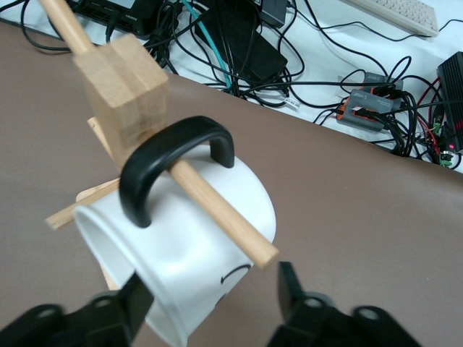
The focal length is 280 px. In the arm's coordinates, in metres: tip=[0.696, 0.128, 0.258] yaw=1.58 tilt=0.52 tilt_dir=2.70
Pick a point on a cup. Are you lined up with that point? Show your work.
Cup: pixel (184, 258)
Where the gripper would land: (216, 282)
Offset right in the picture ≈ -0.022 m
Offset up in the picture ≈ 0.010 m
Picture right, in the arm's axes = (cos(yaw), sin(yaw)) = (cos(1.58), sin(1.58)) = (-0.009, 1.000)
Picture up, in the arm's axes = (-sin(yaw), cos(yaw)) = (-1.000, -0.009)
Move = offset right * picture right + offset up * picture up = -0.022 * (-0.009, 1.000) + 0.010 * (-1.000, -0.009) = (-0.010, -0.022) m
New position = tip + move = (0.696, 0.128) + (-0.010, -0.022) = (0.686, 0.106) m
Length of the move = sqrt((-0.010)^2 + (-0.022)^2) = 0.024 m
Lined up (within 0.02 m)? 0.024 >= 0.02, so no
